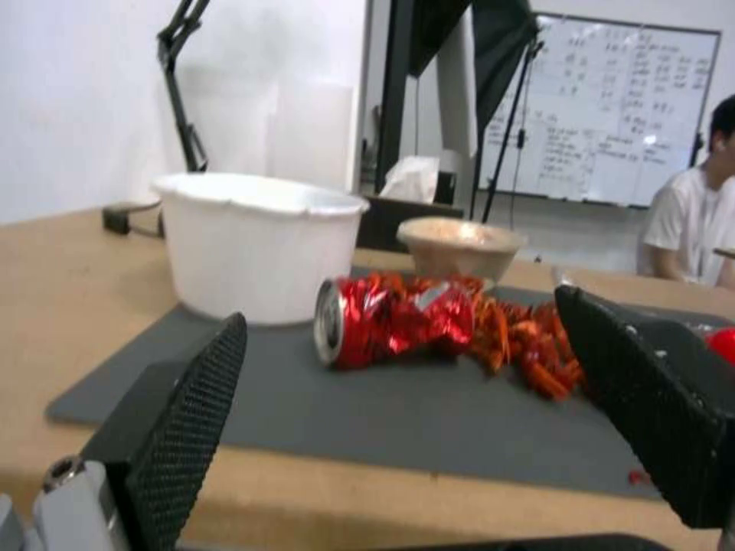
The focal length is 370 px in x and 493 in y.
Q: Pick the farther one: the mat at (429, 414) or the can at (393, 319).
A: the can
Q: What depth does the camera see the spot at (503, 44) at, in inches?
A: around 50.9in
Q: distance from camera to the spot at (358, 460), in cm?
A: around 20.9cm
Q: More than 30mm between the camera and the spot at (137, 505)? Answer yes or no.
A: yes
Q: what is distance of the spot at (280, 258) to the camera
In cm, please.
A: around 32.5cm
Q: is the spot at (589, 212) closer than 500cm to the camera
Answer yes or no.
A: yes
